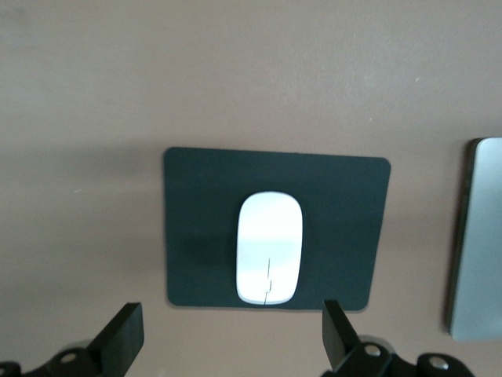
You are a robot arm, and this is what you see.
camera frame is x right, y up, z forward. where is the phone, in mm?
(237, -124, 322)

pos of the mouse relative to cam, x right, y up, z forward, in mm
(16, -26, 284)

